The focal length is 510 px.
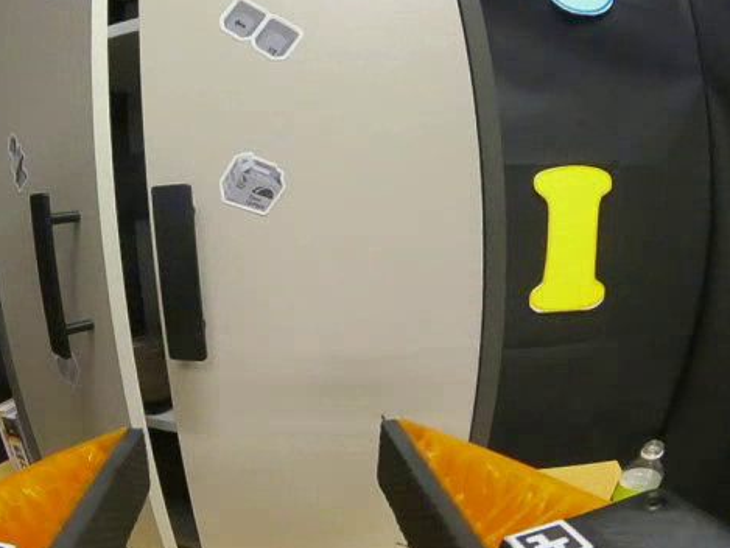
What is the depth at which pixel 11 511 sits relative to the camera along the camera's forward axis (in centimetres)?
8.1

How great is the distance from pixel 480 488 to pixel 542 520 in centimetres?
2.2

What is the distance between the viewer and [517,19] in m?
0.809

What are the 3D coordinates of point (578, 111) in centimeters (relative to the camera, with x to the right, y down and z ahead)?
(42.0, -32.2, 83.4)

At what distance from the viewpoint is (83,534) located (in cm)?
8.3

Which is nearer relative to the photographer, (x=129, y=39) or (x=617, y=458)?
(x=129, y=39)

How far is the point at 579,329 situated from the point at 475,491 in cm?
90.9

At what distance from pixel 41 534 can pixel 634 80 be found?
1.062 meters

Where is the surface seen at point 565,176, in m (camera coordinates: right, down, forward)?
(0.385, -0.188, 0.864)

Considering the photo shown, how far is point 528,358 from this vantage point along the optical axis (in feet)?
3.110

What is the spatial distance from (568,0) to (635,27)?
0.156m

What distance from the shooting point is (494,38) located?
2.696ft

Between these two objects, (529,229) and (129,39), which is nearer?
(129,39)

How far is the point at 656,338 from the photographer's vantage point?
0.910 meters

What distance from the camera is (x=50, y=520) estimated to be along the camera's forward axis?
83mm

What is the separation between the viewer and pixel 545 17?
80.1cm
